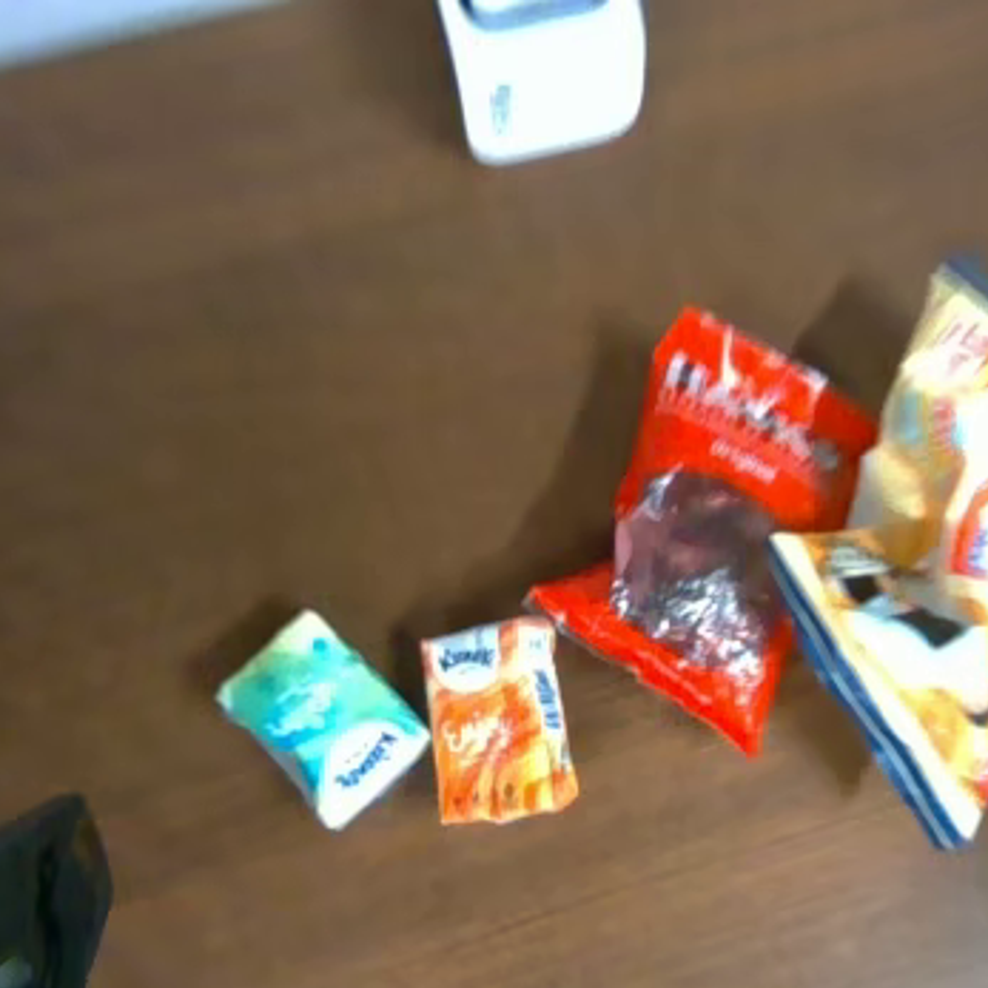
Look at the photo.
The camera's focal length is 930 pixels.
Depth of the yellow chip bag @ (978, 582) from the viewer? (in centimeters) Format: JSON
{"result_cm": 33.9}

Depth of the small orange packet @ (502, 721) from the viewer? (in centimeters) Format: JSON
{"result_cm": 36.3}

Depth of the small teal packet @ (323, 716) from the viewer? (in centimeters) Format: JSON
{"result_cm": 36.3}

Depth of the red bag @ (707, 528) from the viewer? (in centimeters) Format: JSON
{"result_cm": 38.0}

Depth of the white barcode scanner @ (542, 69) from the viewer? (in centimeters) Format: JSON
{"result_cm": 42.0}

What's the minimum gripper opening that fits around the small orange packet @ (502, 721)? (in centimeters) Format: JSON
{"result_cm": 5.4}

